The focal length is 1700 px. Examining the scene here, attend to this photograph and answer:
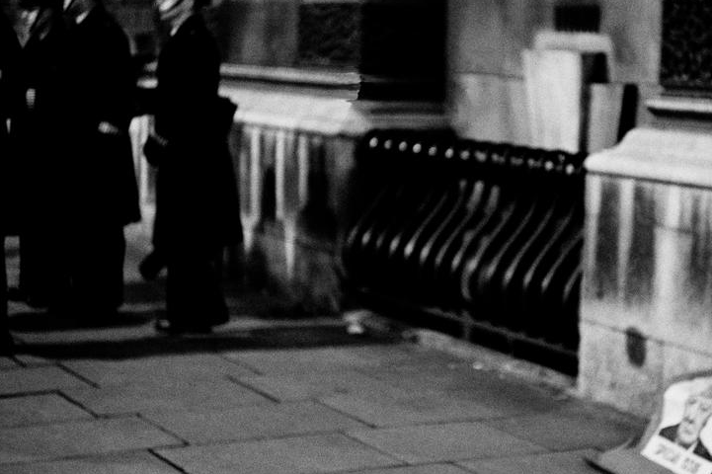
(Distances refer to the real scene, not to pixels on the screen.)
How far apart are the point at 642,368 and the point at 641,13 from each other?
1.80 metres

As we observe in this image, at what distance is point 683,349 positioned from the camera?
6705mm

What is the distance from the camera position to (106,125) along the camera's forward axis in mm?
8827

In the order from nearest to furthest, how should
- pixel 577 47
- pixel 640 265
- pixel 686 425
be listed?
pixel 686 425, pixel 640 265, pixel 577 47

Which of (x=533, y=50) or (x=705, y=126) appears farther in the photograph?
(x=533, y=50)

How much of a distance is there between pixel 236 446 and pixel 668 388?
1600 millimetres

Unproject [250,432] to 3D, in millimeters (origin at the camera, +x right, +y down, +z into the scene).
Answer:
(-406, 750, 6583)

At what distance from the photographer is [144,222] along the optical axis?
12445 mm

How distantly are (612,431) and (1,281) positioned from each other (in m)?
3.03

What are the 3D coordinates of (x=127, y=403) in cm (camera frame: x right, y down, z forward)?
(-94, 68, 706)

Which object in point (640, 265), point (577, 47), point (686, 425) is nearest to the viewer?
point (686, 425)

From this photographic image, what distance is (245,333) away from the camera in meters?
8.85

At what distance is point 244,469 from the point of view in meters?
5.99

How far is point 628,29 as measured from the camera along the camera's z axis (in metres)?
7.89

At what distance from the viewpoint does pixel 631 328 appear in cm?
701

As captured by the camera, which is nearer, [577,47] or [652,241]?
[652,241]

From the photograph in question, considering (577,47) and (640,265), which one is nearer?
(640,265)

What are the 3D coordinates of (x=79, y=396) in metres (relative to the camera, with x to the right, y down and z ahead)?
(-1.15, 0.66, 7.17)

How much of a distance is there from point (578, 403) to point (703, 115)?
137cm

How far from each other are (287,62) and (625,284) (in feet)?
12.8

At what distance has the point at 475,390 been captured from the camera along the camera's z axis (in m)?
7.45

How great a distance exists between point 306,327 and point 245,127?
1951 millimetres

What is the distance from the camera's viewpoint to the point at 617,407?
7083mm
